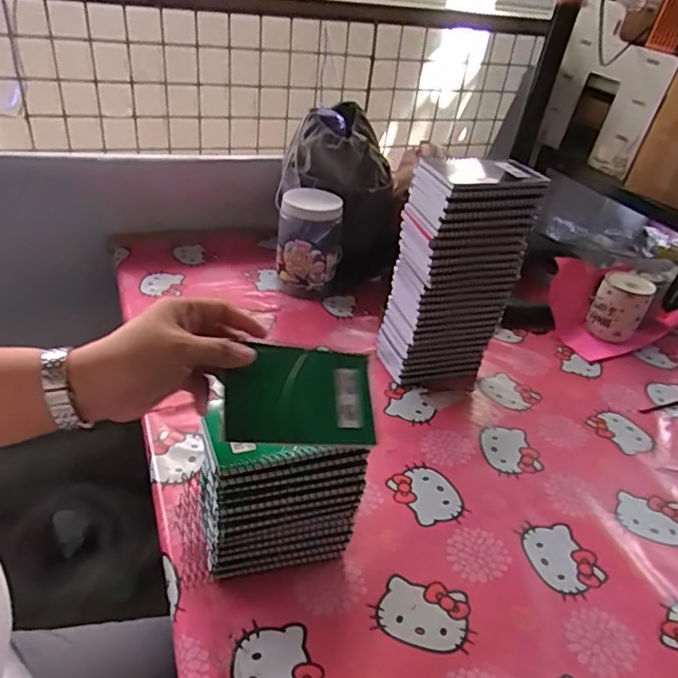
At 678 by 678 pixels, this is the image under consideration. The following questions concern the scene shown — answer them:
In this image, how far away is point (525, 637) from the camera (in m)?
0.490

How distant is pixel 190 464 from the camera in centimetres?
61.2

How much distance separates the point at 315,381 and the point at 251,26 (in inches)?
29.86

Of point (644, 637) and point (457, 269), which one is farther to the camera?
point (457, 269)

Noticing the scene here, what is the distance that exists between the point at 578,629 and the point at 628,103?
3.251ft

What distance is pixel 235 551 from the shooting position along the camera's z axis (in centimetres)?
48.0

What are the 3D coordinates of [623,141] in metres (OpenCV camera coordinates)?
(0.552, -0.379, 1.124)

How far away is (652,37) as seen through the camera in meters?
1.132

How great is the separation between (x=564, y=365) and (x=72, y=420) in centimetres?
73.8

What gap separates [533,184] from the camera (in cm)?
65.1

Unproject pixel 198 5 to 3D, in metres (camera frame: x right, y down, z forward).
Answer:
(-0.221, -0.519, 0.903)

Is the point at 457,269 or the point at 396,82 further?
the point at 396,82

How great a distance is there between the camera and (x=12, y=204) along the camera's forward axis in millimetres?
923

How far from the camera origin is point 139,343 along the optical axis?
14.87 inches

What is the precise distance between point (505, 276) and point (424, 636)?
448 mm

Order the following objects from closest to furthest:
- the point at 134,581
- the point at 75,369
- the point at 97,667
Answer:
the point at 75,369
the point at 97,667
the point at 134,581

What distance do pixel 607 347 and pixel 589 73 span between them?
1.925ft

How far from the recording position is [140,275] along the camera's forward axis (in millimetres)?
929

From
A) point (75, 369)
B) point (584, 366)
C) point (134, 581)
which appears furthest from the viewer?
point (134, 581)

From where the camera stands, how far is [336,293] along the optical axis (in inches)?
38.23

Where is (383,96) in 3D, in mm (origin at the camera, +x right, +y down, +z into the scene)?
(86, -473, 1130)

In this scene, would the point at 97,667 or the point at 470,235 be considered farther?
the point at 470,235

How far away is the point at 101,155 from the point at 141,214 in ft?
0.372
